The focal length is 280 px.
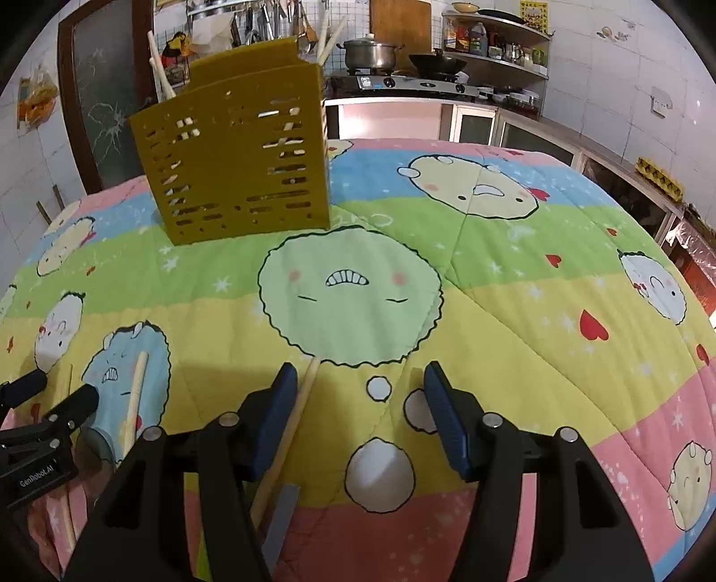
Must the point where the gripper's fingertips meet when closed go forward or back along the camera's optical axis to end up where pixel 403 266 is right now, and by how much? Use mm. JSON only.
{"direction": "forward", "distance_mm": 48}

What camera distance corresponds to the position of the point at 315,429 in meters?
0.110

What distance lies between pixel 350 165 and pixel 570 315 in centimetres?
26.6

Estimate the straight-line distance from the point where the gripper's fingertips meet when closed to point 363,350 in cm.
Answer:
1.1

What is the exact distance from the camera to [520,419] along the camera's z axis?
0.343 ft

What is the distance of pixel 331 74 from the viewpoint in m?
1.121

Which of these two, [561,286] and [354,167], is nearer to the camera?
[561,286]

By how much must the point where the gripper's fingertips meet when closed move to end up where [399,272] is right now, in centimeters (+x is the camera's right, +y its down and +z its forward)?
(2.5, -5.0, 4.4)

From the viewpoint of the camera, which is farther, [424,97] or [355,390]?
[424,97]

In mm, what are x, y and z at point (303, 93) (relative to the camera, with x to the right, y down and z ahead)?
(-36, -129, 140)

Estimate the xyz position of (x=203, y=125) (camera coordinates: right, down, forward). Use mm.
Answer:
(-108, -117, 143)

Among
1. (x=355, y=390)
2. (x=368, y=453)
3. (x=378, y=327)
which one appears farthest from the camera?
(x=378, y=327)

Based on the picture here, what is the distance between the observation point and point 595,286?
153 mm

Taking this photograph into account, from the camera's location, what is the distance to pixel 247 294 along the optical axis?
16.1 centimetres

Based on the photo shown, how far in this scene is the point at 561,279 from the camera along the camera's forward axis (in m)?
0.161

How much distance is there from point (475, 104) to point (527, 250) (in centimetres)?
135.2

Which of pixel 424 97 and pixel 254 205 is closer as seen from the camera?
pixel 254 205

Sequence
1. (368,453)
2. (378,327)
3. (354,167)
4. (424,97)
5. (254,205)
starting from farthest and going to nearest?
(424,97)
(354,167)
(254,205)
(378,327)
(368,453)

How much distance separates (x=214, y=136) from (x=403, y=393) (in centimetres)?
20.1

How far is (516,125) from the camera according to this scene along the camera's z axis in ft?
3.460

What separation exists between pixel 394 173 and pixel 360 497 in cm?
28.2

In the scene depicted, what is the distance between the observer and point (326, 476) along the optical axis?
0.312ft

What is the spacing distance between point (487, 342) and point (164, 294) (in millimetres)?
213

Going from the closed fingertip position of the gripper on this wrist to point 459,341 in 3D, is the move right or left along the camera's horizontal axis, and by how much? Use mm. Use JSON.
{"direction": "right", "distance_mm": 52}

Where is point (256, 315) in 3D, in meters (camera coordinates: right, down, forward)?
(-0.059, 0.012, 0.150)

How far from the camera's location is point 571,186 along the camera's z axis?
27.2 centimetres

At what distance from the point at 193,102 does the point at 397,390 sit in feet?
0.719
